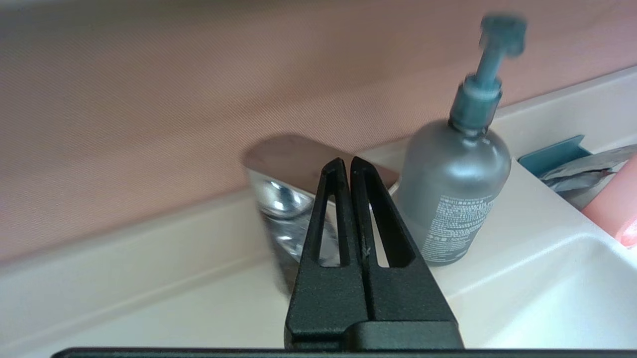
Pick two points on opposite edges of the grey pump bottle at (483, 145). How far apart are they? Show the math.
True span ≈ 5.4 cm
Edge pixels: (438, 120), (510, 160)
Span in pixels = √((510 − 438)² + (160 − 120)²) = 82 px
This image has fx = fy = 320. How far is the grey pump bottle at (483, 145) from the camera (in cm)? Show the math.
Depth = focal length × true span / span in pixels = 320 × 5.4 / 82 = 21.1 cm
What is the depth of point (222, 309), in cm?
32.1
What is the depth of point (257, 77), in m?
0.248
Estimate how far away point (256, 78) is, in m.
0.249
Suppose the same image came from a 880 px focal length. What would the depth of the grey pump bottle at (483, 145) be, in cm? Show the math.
Depth = focal length × true span / span in pixels = 880 × 5.4 / 82 = 58.0 cm
